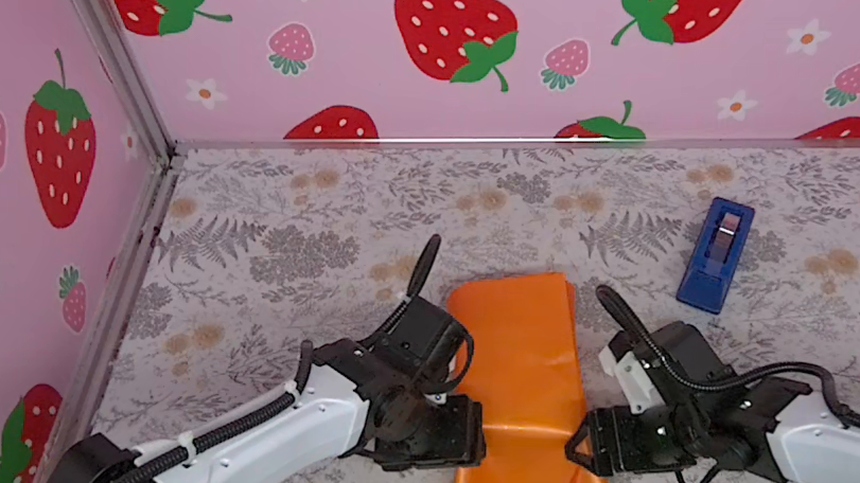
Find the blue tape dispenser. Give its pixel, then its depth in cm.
(706, 281), 99.7 cm
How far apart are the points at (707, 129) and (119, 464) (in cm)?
103.0
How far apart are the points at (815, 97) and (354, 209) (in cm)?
73.8
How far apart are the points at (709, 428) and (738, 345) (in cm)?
34.7
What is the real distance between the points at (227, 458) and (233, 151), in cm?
82.2
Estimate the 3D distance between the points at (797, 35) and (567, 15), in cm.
34.1
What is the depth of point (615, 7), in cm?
109.4
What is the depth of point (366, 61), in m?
1.16
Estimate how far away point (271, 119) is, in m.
1.23
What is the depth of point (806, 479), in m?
0.61
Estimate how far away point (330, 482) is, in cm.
89.9
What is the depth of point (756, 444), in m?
0.63
